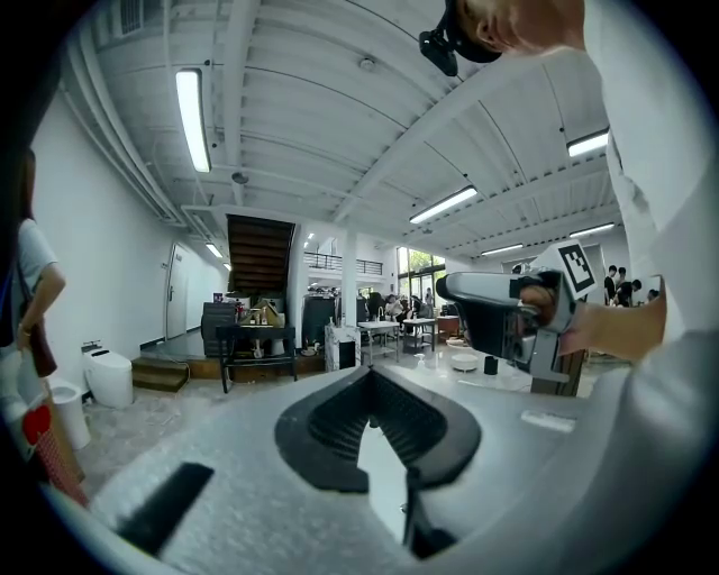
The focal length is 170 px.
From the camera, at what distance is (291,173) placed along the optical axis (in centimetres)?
200.2

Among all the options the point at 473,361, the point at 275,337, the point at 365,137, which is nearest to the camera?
the point at 365,137

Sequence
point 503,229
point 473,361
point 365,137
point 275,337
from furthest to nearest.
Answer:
point 503,229
point 473,361
point 275,337
point 365,137

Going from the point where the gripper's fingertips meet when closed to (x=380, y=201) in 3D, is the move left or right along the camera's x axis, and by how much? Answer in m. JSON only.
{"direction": "right", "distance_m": 0.309}

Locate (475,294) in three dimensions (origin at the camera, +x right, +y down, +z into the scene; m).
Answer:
(0.108, 0.010, 0.144)

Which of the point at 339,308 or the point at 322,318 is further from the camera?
the point at 339,308

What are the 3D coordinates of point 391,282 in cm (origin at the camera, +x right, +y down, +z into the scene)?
(90.4, -6.9, 515.2)

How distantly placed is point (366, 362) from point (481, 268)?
16.202 ft

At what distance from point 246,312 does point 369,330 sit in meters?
2.157

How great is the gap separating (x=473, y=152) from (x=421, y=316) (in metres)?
4.082

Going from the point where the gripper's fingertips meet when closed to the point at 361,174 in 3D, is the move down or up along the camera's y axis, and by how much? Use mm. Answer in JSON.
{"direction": "up", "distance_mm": 1588}

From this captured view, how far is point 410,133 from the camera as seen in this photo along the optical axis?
1.343 metres

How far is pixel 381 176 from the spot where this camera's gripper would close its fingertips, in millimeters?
2308

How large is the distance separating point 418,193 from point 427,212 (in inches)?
14.81

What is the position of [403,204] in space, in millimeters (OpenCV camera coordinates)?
(755, -1446, 2852)

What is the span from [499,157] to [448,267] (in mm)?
3918

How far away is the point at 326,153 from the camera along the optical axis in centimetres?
170.9

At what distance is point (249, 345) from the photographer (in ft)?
7.799

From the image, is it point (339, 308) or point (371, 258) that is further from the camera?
point (371, 258)

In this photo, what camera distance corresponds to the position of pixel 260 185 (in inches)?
85.40

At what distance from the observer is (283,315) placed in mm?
3100

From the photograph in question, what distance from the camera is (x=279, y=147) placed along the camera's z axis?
1538 millimetres

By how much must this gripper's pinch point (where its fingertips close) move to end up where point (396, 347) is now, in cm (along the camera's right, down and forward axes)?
(76.4, 138.4, 357.5)

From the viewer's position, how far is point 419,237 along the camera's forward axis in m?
3.847

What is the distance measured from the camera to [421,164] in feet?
6.098

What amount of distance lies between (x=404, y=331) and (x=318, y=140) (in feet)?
13.422
